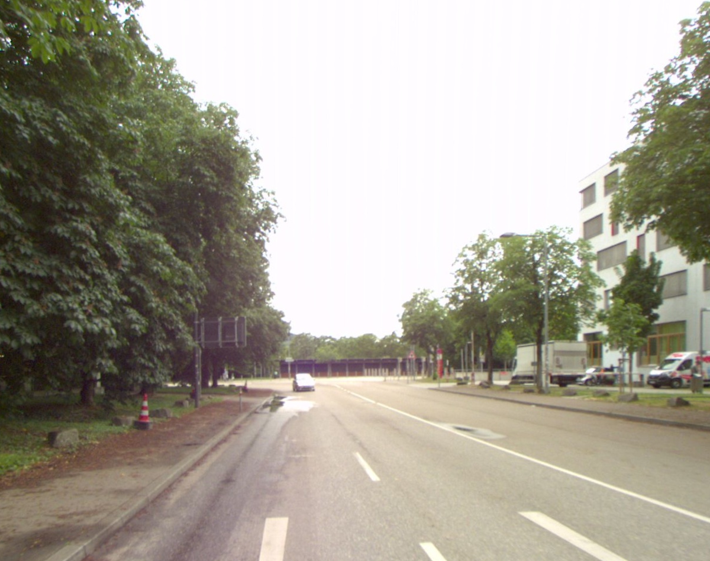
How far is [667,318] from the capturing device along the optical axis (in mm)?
45803

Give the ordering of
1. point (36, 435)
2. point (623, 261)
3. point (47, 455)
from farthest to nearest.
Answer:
1. point (623, 261)
2. point (36, 435)
3. point (47, 455)

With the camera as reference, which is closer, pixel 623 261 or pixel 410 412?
pixel 410 412

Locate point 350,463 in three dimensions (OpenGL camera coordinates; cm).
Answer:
(-11, -359, -1016)

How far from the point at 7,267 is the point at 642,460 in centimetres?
1171

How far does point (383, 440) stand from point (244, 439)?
3.67m

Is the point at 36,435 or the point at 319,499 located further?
the point at 36,435

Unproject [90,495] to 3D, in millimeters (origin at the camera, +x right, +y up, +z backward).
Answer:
(-3574, -2836, -6515)

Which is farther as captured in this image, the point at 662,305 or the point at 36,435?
the point at 662,305

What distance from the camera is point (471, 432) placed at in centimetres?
1507

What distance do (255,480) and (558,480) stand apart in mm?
4857

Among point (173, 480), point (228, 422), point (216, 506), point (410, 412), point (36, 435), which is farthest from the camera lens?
point (410, 412)

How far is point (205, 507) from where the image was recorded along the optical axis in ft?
21.2

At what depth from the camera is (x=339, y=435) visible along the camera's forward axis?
1489 cm

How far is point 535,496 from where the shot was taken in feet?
24.3

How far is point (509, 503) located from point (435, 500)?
0.96 meters

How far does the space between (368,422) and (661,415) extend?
9358 millimetres

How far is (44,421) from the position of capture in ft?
45.7

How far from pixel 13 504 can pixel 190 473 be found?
10.3 ft

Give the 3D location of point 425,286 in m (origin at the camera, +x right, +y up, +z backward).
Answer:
(7.82, -1.09, -65.32)

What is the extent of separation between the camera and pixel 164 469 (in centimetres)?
845

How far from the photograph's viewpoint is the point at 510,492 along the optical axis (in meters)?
7.62

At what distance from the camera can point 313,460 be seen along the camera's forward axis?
10539 mm
